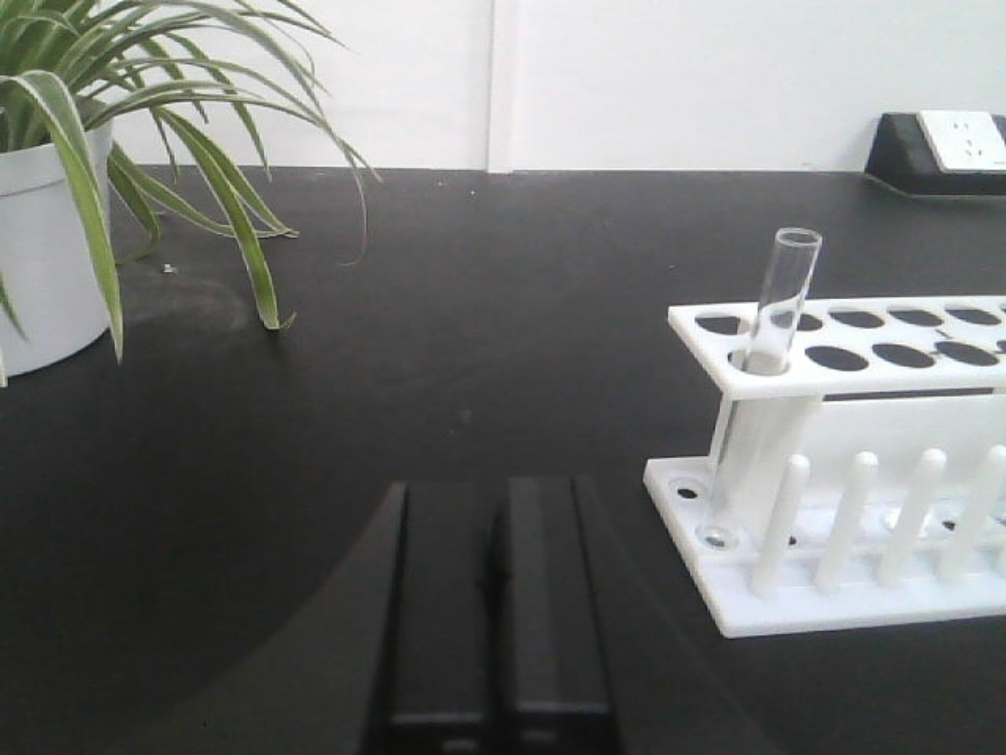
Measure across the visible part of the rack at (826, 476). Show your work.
Real span ≈ 14.0 cm
Endpoints: (823, 299), (830, 628)
Apparent span = sqrt((830 - 823)^2 + (628 - 299)^2) = 329 px
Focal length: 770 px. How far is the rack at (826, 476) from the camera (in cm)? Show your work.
Depth = focal length * real span / apparent span = 770 * 14.0 / 329 = 32.8 cm
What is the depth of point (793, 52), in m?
0.83
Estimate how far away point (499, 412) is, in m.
0.43
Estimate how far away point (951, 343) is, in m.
0.33
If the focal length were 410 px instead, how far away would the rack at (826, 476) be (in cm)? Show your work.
Depth = focal length * real span / apparent span = 410 * 14.0 / 329 = 17.4 cm
